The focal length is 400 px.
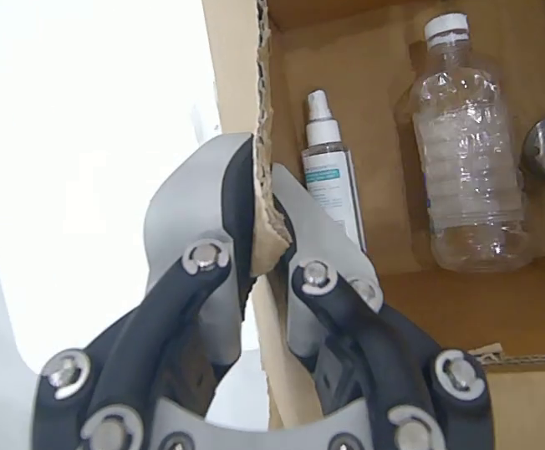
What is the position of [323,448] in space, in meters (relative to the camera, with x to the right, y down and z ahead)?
(0.008, 0.034, 0.065)

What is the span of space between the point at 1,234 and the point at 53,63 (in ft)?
0.70

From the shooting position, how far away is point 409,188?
331mm

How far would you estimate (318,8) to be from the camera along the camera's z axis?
0.31m

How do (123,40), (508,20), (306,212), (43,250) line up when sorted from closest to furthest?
(306,212), (508,20), (123,40), (43,250)

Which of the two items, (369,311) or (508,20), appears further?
(508,20)

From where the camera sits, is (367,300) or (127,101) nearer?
(367,300)

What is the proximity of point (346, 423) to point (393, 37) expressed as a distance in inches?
12.89

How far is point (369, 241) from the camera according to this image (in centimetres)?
34.6

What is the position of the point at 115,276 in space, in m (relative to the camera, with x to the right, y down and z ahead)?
(-0.167, 0.055, 0.431)

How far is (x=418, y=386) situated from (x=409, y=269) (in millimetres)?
282

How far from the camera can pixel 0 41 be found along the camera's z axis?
433mm

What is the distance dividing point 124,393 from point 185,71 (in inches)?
14.31

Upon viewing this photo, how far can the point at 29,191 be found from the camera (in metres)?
0.45

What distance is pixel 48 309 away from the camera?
1.516ft

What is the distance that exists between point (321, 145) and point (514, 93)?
156 millimetres

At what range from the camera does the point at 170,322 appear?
0.08 metres

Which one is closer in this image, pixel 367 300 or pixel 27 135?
pixel 367 300

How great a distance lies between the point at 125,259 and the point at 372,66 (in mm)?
311

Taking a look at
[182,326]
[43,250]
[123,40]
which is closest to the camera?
[182,326]

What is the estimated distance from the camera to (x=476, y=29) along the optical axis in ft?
0.98

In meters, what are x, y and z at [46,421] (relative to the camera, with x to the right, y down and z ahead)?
(-0.036, 0.032, 0.066)

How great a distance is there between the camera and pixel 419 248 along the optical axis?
334 mm
